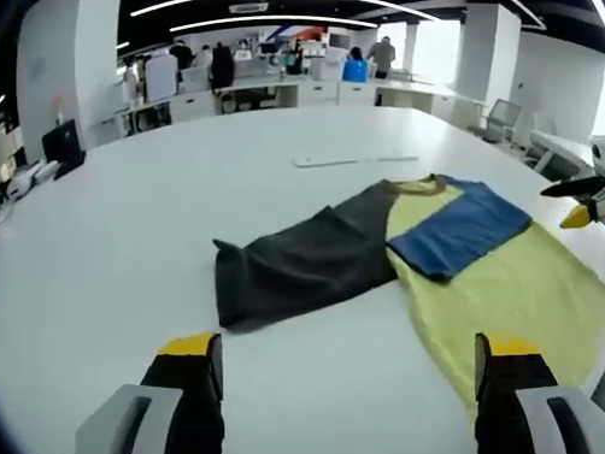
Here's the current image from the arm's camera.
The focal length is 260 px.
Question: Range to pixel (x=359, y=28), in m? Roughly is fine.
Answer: 5.45 meters

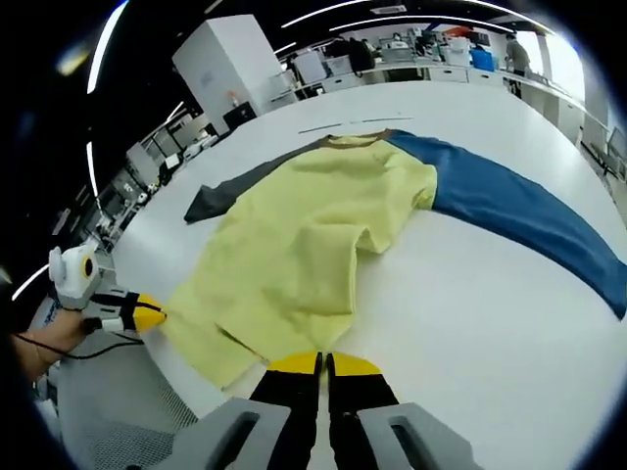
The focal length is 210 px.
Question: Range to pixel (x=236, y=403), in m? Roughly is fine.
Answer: 0.05 meters

